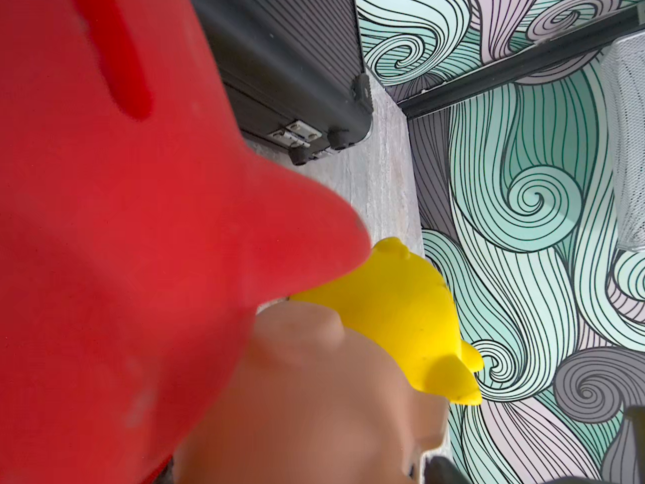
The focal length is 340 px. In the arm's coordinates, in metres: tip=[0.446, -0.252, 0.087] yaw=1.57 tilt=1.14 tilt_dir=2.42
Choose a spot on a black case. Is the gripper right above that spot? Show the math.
Black case: at (279, 22)
Where the gripper would land: (294, 468)
Gap right in the image ≈ 0.006 m (measured parallel to the ground, though from here the point appears left of the landing spot)
Gap up in the image ≈ 0.171 m
Image right, in the arm's axes = (cos(yaw), sin(yaw)) = (cos(1.57), sin(1.57)) = (0.001, 1.000)
Image up, in the arm's axes = (-sin(yaw), cos(yaw)) = (-1.000, 0.001)
Move = gap right · image right + gap up · image up = 0.006 · (0.001, 1.000) + 0.171 · (-1.000, 0.001) = (-0.171, 0.006) m
Goal = tip + move = (0.446, -0.252) + (-0.171, 0.006) = (0.275, -0.246) m
Length of the move = √((-0.171)² + 0.006²) = 0.171 m
Lined up (within 0.02 m)? 0.171 ≥ 0.02, so no
